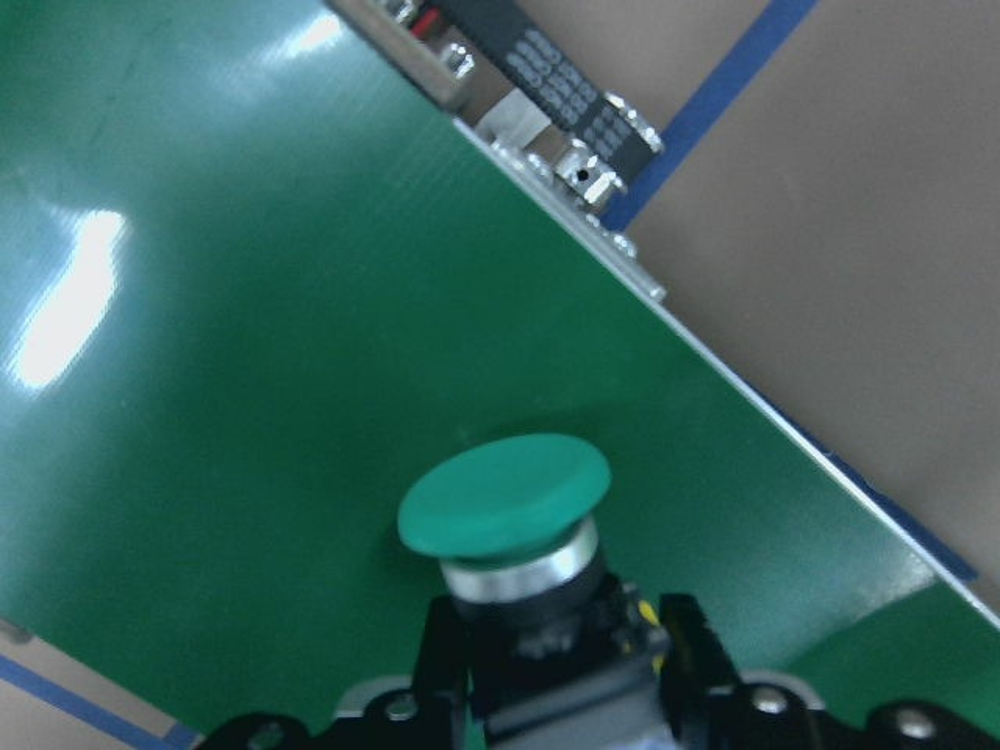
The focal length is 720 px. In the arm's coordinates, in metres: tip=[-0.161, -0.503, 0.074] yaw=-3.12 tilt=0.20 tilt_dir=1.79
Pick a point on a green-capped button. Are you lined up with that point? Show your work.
Green-capped button: pixel (508, 496)
Going straight down, the gripper lands at: (555, 607)
Error right in the picture ≈ -0.011 m
Error up in the picture ≈ 0.042 m
Picture right, in the arm's axes = (cos(yaw), sin(yaw)) = (cos(-3.12), sin(-3.12)) = (-1.000, -0.022)
Picture up, in the arm's axes = (-sin(yaw), cos(yaw)) = (0.022, -1.000)
Move = error right · picture right + error up · picture up = -0.011 · (-1.000, -0.022) + 0.042 · (0.022, -1.000) = (0.012, -0.042) m
Target = tip + move = (-0.161, -0.503) + (0.012, -0.042) = (-0.149, -0.545) m
Length of the move = √(0.012² + (-0.042)²) = 0.044 m
Lined up (within 0.02 m)? 0.044 ≥ 0.02, so no
